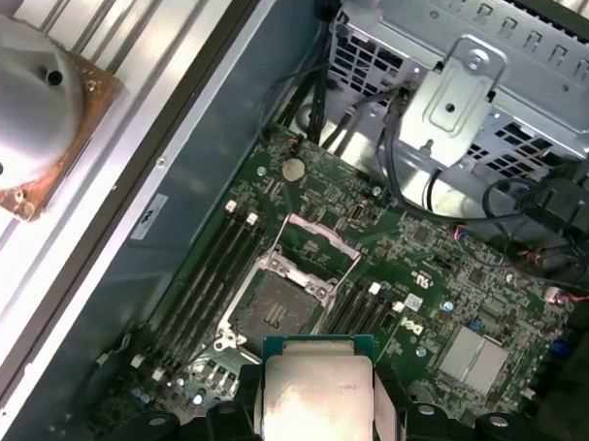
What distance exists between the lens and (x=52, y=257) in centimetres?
35.1

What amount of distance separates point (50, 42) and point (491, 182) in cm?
41.3

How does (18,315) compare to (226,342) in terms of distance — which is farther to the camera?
(18,315)

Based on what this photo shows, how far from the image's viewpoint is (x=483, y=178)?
34.8 cm

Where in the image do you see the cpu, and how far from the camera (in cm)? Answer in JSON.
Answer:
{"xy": [315, 398], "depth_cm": 14.8}

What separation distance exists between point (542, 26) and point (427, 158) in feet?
0.389

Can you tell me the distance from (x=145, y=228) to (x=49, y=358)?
0.267 feet

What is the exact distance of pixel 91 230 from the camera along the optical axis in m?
0.181

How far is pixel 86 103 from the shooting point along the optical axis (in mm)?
354

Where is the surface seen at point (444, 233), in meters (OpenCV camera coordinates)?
(0.129, 0.011, 0.329)

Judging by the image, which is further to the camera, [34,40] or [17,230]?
[17,230]

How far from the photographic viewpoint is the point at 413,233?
329mm

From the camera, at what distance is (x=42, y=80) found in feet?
1.033

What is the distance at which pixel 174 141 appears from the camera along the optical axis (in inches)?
7.31

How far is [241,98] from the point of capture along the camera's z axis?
0.241m

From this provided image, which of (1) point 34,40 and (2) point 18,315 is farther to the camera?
(2) point 18,315

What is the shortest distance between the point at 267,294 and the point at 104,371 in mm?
139

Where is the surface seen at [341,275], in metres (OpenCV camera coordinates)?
(0.039, 0.047, 0.326)
